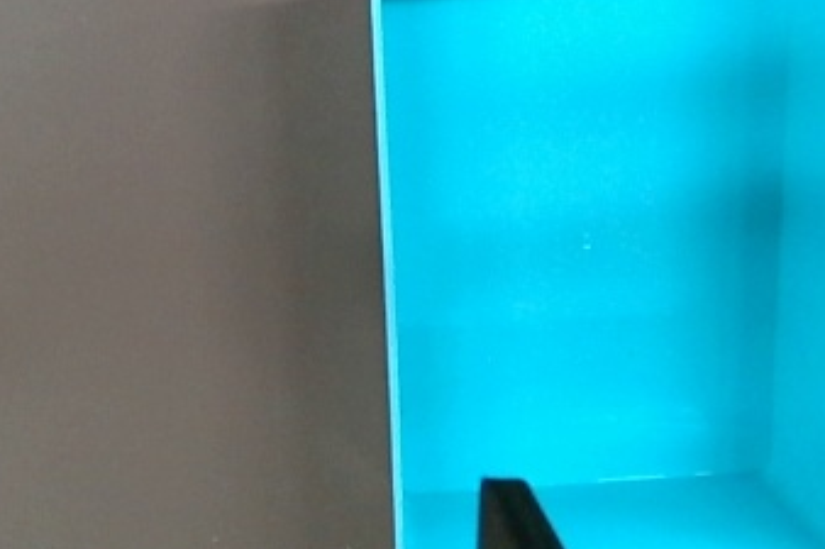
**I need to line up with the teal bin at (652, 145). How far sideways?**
Should be 21.9 centimetres to the right.

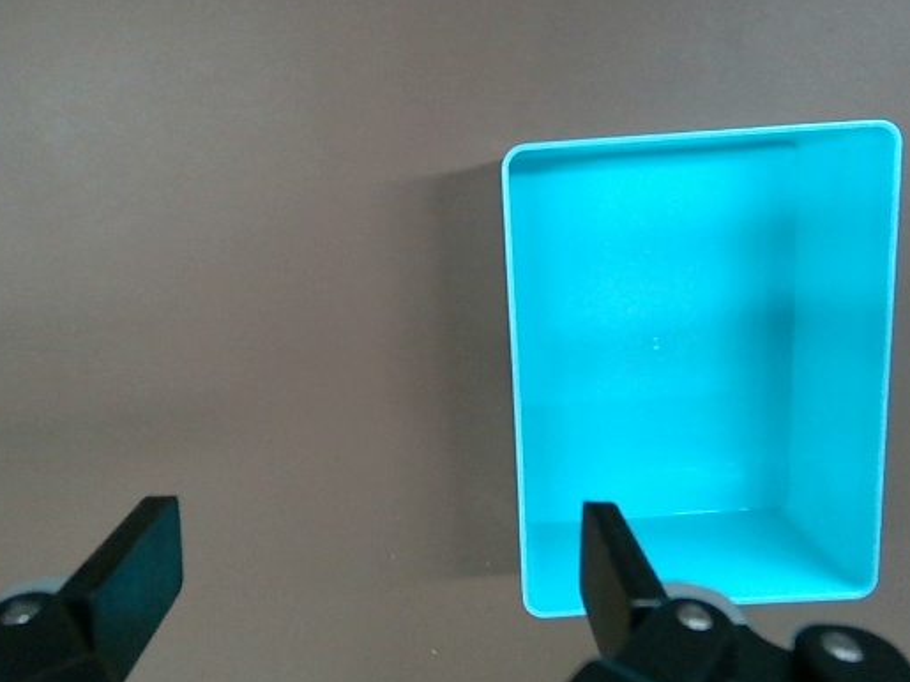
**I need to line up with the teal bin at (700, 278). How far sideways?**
Should be 21.9 centimetres to the right.

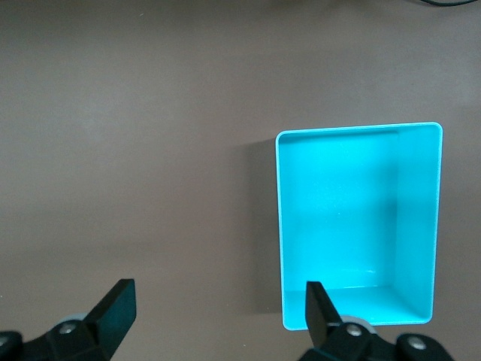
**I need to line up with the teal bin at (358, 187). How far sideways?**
Should be 22.5 centimetres to the right.

